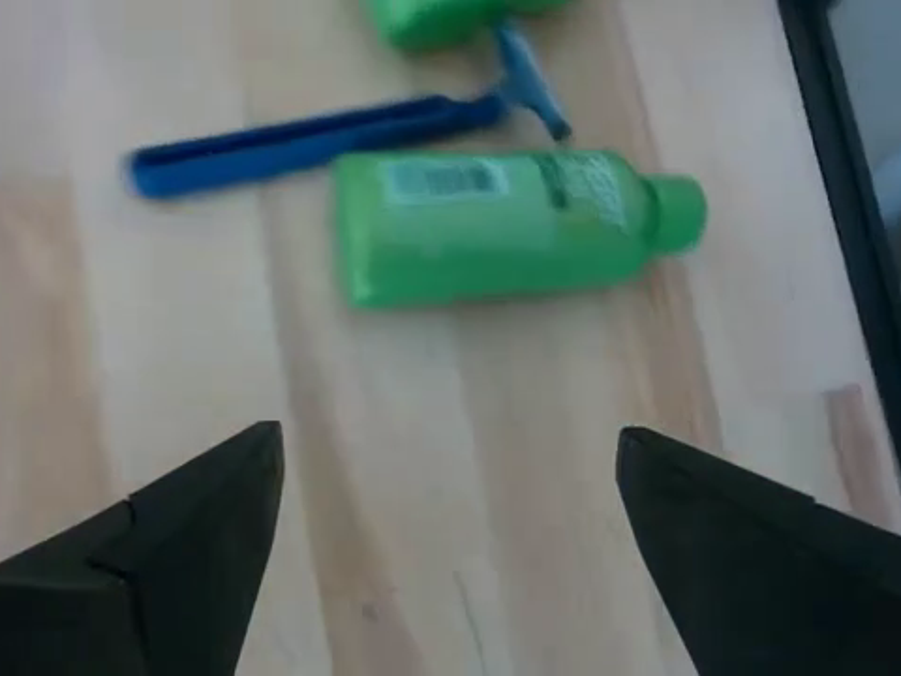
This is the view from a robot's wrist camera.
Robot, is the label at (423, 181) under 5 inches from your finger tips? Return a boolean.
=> true
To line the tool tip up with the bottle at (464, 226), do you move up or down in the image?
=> up
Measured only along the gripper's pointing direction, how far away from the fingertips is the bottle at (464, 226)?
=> approx. 2 inches
